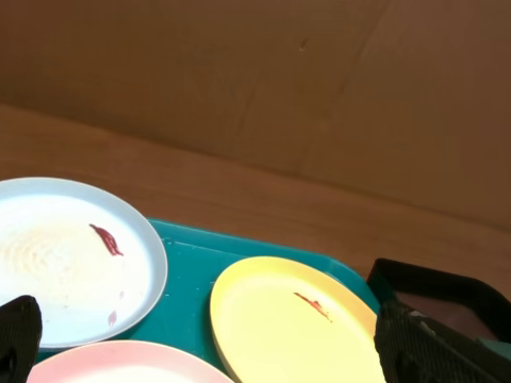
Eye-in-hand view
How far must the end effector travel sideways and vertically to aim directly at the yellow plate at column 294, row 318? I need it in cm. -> The alignment correction needed for the yellow plate at column 294, row 318 in the gripper frame is 8.3 centimeters to the right and 18.7 centimeters down.
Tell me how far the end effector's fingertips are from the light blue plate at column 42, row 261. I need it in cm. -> Measured at the fingertips, my distance to the light blue plate at column 42, row 261 is 24.5 centimeters.
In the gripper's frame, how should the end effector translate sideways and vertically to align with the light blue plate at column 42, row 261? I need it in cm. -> The in-plane displacement from the gripper axis to the light blue plate at column 42, row 261 amounts to 14.2 centimeters to the left and 10.9 centimeters down.
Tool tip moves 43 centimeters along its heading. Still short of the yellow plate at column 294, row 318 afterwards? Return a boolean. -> False
